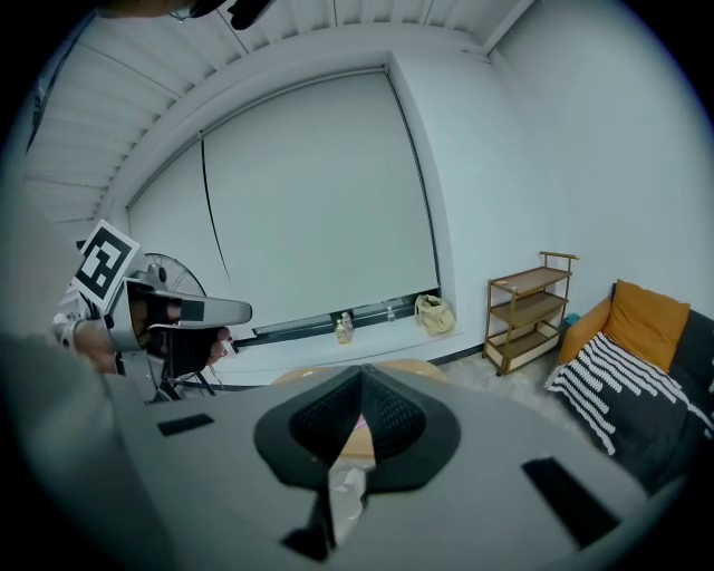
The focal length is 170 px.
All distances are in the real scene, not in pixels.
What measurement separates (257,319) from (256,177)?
116.6 centimetres

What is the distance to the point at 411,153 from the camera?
1.07 metres

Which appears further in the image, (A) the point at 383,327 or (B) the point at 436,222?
(A) the point at 383,327

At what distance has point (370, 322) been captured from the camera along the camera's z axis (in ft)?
4.85

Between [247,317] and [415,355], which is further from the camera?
[415,355]

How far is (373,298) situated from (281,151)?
53.45 inches

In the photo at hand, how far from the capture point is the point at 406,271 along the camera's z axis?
4.145 feet

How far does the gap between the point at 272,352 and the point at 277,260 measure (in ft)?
2.62

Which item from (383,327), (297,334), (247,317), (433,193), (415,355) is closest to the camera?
(247,317)

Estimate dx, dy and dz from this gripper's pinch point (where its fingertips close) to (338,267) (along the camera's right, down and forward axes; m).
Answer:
(-0.141, -0.173, 1.136)

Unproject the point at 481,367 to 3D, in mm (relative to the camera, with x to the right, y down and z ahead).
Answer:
(1006, 691, 1119)

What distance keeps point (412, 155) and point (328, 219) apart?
31.82 inches

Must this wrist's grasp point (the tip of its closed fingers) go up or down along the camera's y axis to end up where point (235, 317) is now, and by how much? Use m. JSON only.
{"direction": "up", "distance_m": 0.021}

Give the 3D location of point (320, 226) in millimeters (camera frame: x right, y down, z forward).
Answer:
(-275, -409, 1176)

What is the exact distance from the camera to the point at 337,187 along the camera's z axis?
1.12 metres

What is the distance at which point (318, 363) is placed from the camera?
1.23 metres

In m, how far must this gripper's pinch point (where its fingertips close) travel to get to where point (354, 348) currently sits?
1.18

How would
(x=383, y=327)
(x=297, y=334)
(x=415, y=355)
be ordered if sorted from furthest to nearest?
(x=297, y=334)
(x=383, y=327)
(x=415, y=355)

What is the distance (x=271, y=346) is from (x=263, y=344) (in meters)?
0.12

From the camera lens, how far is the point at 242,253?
3.926ft

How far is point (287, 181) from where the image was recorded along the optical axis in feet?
3.58

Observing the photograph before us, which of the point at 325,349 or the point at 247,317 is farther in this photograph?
the point at 325,349

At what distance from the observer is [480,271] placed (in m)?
1.07

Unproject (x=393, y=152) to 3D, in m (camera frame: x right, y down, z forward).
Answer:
(0.259, -0.980, 1.063)

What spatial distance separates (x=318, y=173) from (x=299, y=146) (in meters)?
0.28

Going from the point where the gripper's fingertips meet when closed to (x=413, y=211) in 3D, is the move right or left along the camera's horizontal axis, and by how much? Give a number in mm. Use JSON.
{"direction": "right", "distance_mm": 414}

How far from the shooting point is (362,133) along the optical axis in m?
1.02
